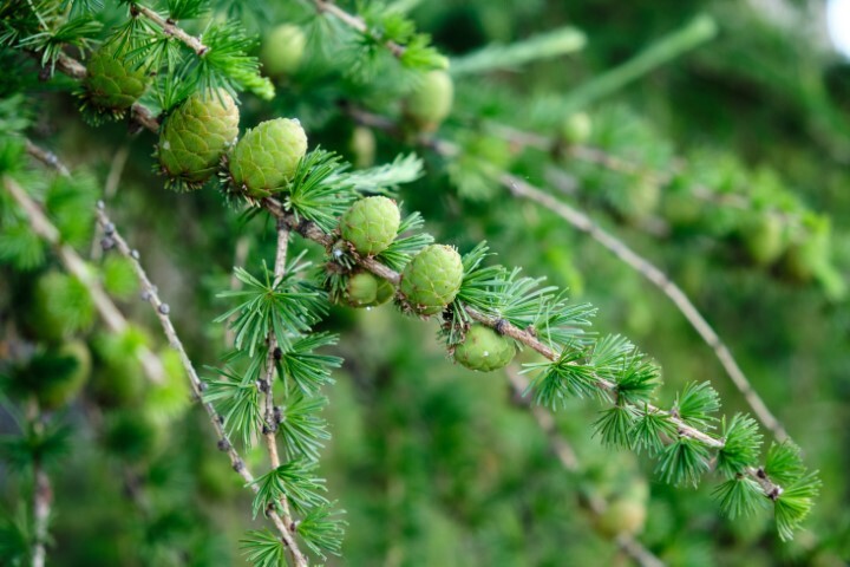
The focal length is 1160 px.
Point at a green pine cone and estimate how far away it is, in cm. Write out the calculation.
Position in the image: (197, 137)
Edges: (171, 183), (224, 90)
Apparent size = √((224 − 171)² + (183 − 90)²) = 107 px
Real size ≈ 2.8 cm
Depth = focal length × real size ÷ apparent size = 1160 × 2.8 ÷ 107 = 30.4 cm
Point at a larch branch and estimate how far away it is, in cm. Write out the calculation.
Position in the image: (196, 380)
Edges: (100, 203), (299, 565)
Apparent size = √((299 − 100)² + (565 − 203)²) = 413 px
Real size ≈ 10.7 cm
Depth = focal length × real size ÷ apparent size = 1160 × 10.7 ÷ 413 = 30.1 cm
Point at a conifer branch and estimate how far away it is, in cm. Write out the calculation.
Position in the image: (623, 254)
Edges: (347, 109), (786, 435)
Apparent size = √((786 − 347)² + (435 − 109)²) = 547 px
Real size ≈ 20.6 cm
Depth = focal length × real size ÷ apparent size = 1160 × 20.6 ÷ 547 = 43.7 cm
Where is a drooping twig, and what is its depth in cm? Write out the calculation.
Position in the image: (486, 319)
Edges: (156, 121), (779, 489)
Apparent size = √((779 − 156)² + (489 − 121)²) = 724 px
Real size ≈ 19.0 cm
Depth = focal length × real size ÷ apparent size = 1160 × 19.0 ÷ 724 = 30.4 cm
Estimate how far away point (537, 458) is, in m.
0.565
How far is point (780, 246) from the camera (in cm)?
53.8
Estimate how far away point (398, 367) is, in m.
0.617
